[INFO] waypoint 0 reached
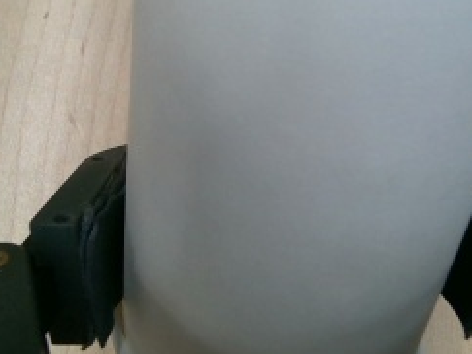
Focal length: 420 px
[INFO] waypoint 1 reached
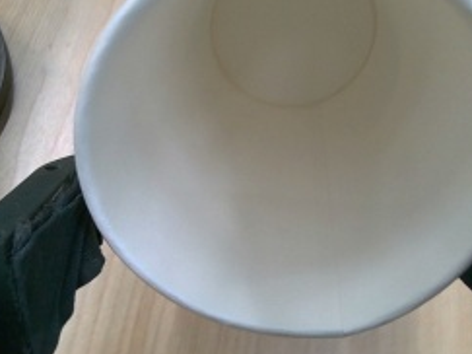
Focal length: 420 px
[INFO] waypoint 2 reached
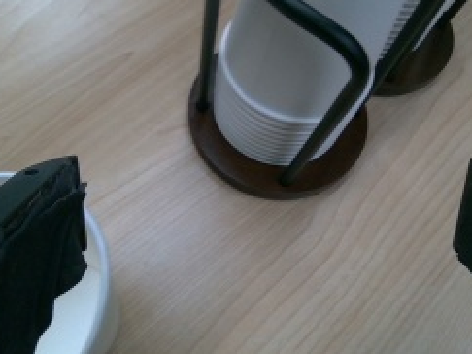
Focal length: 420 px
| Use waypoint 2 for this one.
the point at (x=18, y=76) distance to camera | 10.0 inches |
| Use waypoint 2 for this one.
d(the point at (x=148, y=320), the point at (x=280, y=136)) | 4.3 inches |
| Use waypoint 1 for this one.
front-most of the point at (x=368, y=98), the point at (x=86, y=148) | the point at (x=86, y=148) |
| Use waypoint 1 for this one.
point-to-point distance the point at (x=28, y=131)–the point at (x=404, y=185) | 6.1 inches |
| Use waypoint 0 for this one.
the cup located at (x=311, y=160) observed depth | 1.6 inches |
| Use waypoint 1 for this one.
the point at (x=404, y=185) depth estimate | 3.4 inches |
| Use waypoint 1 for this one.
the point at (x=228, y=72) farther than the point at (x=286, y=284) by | 1.1 inches |
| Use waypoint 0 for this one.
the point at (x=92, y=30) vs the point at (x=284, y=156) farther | the point at (x=92, y=30) |
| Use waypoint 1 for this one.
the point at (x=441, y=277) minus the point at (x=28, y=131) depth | -4.1 inches |
